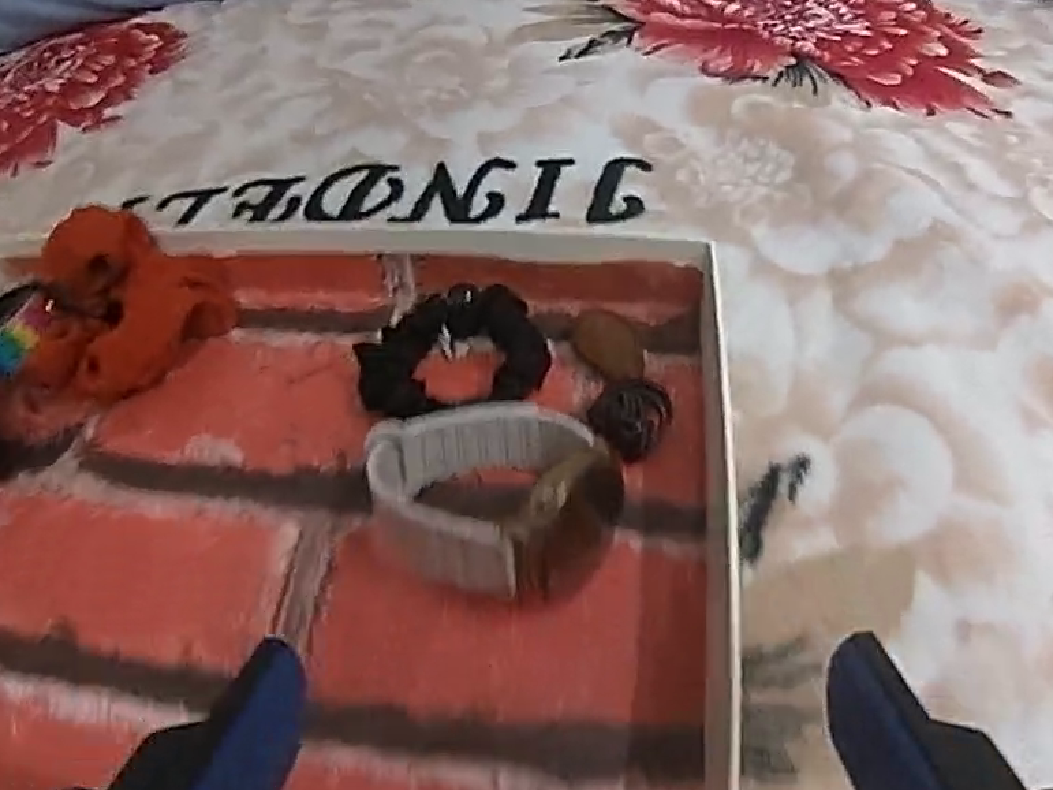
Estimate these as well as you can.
For the beige-strapped watch at <541, 552> to reach the location of the black scrunchie at <473, 312>, what distances along the camera's left/right, up/down and forward/back are needed? [centimetres] Count right and down and forward as positive.
Answer:
-2.7, -7.3, 8.3
Would the beige-strapped watch be too wide to fit between fingers spread 10 cm apart? True or false?
Answer:
False.
